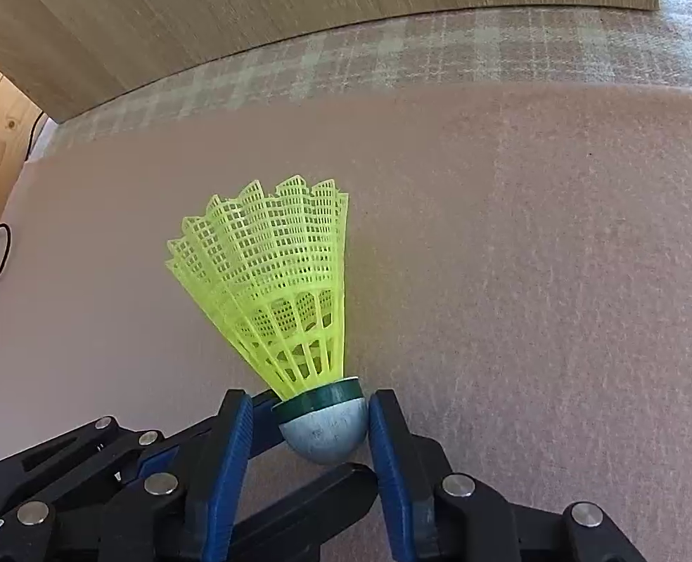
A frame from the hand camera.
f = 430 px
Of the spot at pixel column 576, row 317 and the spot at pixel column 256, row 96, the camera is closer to the spot at pixel column 576, row 317.
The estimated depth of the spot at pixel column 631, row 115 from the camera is 12.5 cm.
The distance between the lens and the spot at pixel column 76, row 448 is 11.3 cm.
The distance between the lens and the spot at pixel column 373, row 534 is 12.5 cm.
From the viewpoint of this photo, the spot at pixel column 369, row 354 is 14.8 cm away.
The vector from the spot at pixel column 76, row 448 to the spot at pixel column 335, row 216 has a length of 11.4 cm.
